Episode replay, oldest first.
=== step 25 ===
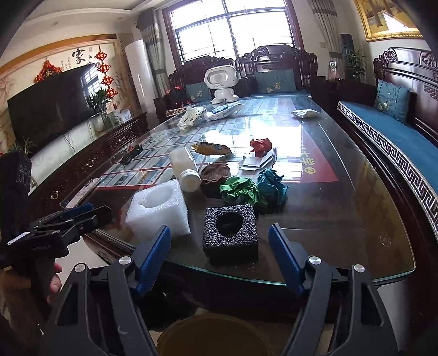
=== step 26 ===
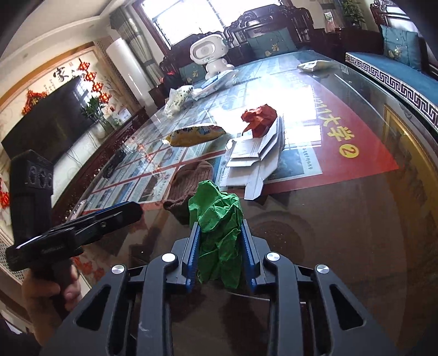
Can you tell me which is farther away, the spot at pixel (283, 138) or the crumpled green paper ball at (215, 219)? The spot at pixel (283, 138).
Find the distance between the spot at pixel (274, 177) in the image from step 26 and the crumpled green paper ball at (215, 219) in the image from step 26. 91 mm.
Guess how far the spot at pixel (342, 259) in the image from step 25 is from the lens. 149 mm.
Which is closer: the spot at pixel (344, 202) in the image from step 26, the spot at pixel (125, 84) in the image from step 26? The spot at pixel (344, 202) in the image from step 26.
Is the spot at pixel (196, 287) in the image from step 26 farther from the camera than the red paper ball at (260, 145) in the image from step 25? No.
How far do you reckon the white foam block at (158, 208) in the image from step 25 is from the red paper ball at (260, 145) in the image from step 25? 257 mm.
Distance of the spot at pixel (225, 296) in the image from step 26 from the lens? 108 mm.
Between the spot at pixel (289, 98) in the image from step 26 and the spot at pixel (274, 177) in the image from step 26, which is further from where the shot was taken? The spot at pixel (289, 98) in the image from step 26.
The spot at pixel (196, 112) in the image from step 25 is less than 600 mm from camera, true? No.
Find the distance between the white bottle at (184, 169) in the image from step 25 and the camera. 317 mm.
